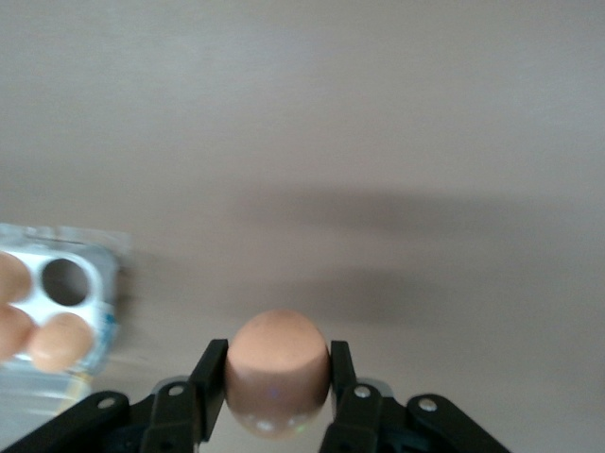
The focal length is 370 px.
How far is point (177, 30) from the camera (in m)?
0.260
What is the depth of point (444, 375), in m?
0.337
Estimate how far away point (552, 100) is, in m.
0.275
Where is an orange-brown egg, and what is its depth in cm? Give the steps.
Location: (15, 278)
Endpoints: (16, 257), (16, 300)
Span in the image = 300 − 257 = 43 px
Actual span ≈ 3.1 cm
Distance from the camera = focal length × actual span ÷ span in the image = 370 × 3.1 ÷ 43 = 26.7 cm
